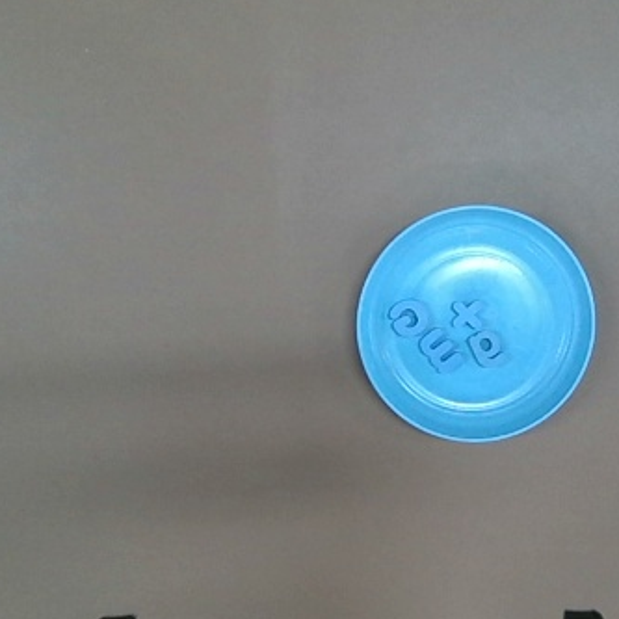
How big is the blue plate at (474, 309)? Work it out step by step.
Physical size ~ 19.6 cm
Opposite edges: (357, 324), (593, 324)
Size in the image = 593 - 357 = 236 px
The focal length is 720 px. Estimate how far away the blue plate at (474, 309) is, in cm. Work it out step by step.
Depth = focal length * physical size / size in the image = 720 * 19.6 / 236 = 59.8 cm
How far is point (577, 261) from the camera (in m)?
0.58
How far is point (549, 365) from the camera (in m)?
0.61
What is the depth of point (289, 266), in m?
0.61
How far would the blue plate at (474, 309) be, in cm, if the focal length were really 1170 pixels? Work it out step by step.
Depth = focal length * physical size / size in the image = 1170 * 19.6 / 236 = 97.2 cm
